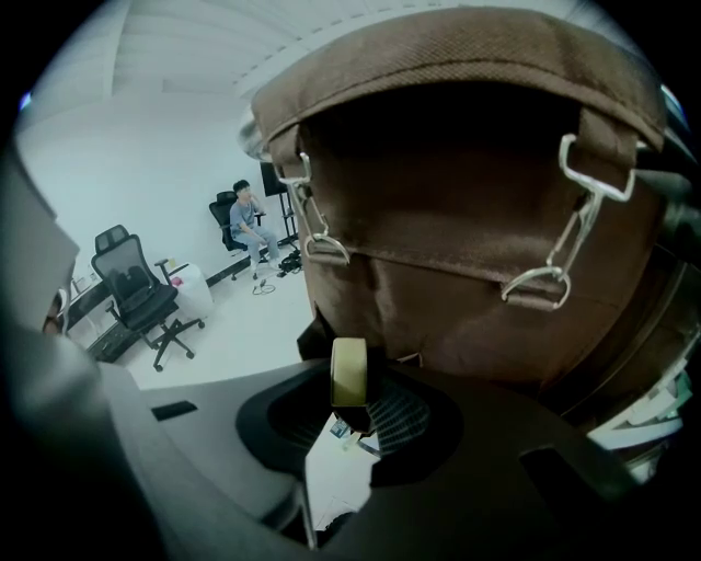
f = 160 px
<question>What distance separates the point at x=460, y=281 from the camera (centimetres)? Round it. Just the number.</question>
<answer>7</answer>
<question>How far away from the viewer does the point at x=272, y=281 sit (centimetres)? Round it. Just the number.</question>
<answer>221</answer>
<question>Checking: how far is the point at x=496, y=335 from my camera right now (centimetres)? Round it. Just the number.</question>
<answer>8</answer>
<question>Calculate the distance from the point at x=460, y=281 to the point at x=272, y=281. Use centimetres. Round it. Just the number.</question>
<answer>245</answer>
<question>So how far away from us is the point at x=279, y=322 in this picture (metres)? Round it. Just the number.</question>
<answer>1.56</answer>
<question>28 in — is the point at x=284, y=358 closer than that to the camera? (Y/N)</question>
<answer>N</answer>
